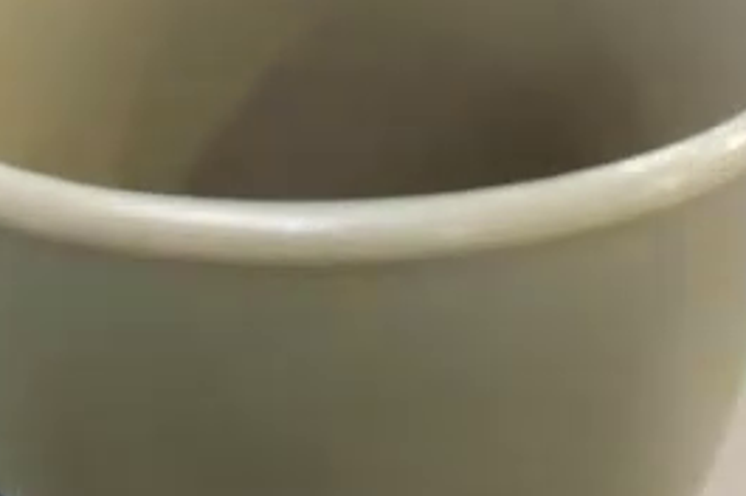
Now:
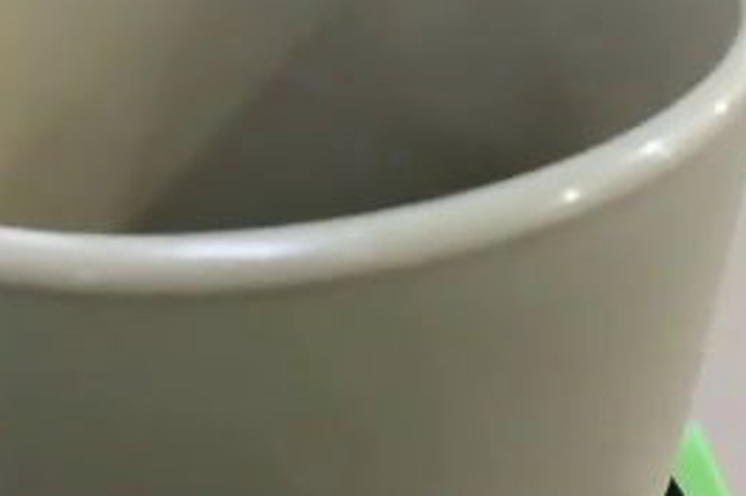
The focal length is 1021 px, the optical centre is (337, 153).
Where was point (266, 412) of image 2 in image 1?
on the gripper
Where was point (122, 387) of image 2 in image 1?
on the gripper
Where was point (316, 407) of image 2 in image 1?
on the gripper
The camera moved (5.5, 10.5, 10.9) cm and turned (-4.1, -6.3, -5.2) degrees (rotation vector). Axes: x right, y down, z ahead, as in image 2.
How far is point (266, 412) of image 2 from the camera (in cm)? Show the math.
In image 1: it moves with the camera, so can't triangulate
Estimated depth ≈ 6.1 cm
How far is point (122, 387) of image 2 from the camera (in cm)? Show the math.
In image 1: it moves with the camera, so can't triangulate
Estimated depth ≈ 6.1 cm
